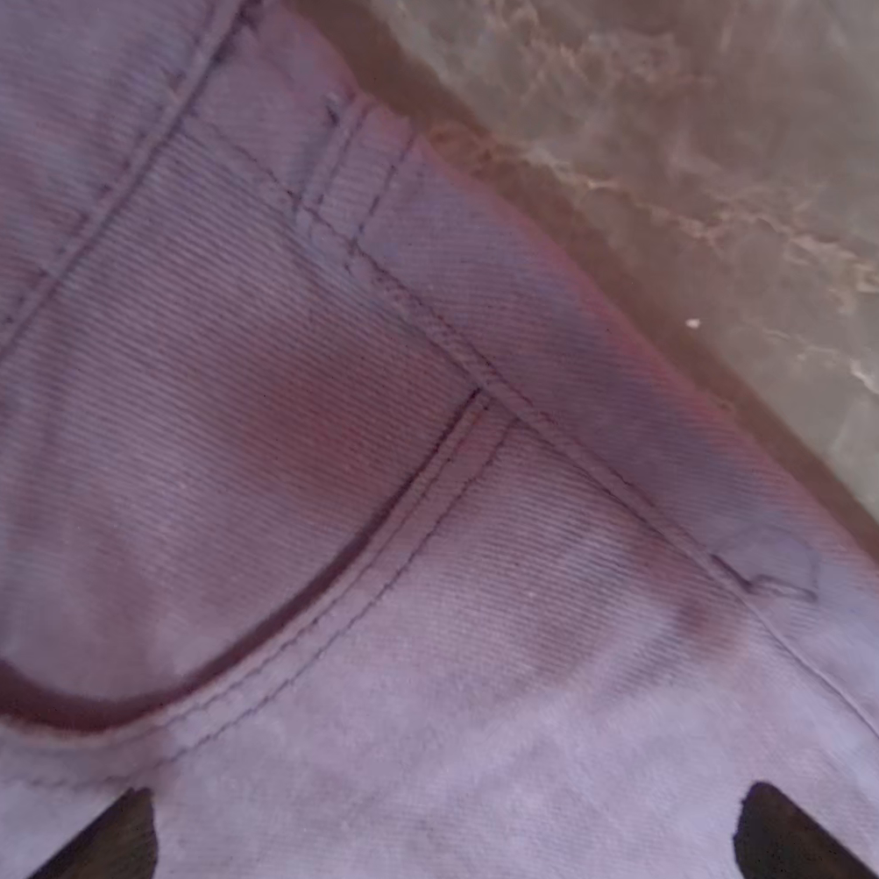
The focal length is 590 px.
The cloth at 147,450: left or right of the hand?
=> left
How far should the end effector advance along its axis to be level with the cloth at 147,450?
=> roughly 3.5 centimeters
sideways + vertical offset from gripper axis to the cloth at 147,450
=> left: 5.4 centimeters and up: 4.5 centimeters
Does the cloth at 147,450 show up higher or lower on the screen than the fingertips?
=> higher
